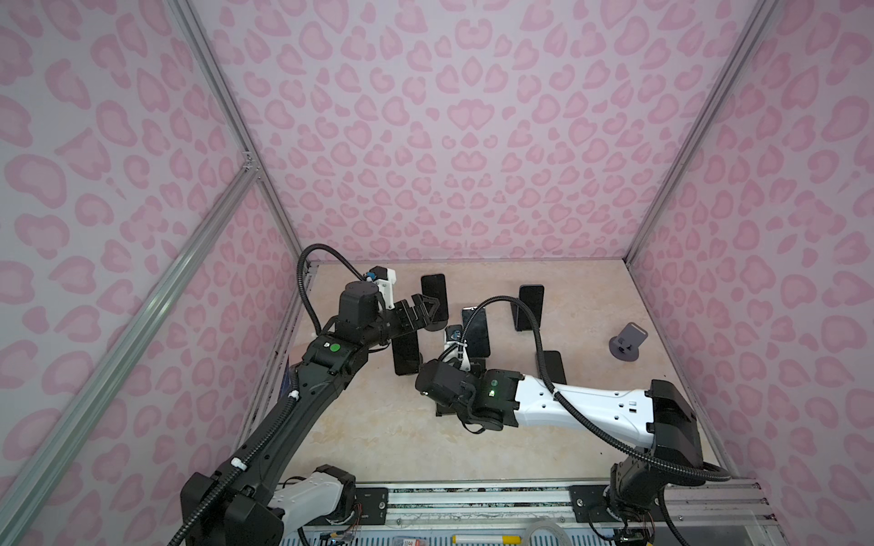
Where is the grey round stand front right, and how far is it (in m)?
(625, 346), 0.957 m
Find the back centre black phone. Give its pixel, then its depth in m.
(434, 285), 0.972 m
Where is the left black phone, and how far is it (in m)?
(405, 350), 0.909 m
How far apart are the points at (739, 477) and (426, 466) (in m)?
0.76
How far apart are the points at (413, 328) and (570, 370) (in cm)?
53.6
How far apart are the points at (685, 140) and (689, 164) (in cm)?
6.9
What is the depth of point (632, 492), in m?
0.60
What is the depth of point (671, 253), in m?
1.06
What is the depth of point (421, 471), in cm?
80.5
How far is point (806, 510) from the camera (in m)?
0.67
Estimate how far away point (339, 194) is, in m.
1.05
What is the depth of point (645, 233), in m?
1.16
